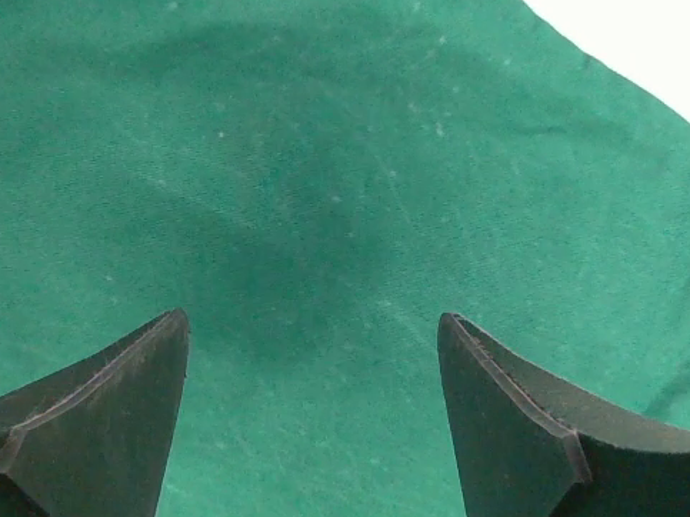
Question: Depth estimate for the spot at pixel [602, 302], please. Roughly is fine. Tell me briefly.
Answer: Depth: 19 centimeters.

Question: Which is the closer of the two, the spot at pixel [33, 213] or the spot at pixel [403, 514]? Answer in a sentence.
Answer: The spot at pixel [33, 213] is the nearer one.

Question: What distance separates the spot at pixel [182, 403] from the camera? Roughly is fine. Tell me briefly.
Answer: Somewhere near 19 centimeters.

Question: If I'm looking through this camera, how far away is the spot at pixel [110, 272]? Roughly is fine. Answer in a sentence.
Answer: The depth is 18 centimeters.

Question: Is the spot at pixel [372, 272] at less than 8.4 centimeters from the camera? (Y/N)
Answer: N

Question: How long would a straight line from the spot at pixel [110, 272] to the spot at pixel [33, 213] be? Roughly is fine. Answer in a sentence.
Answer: I'd say 3 centimeters.

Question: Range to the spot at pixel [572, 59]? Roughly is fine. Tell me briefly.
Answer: Roughly 16 centimeters from the viewpoint.

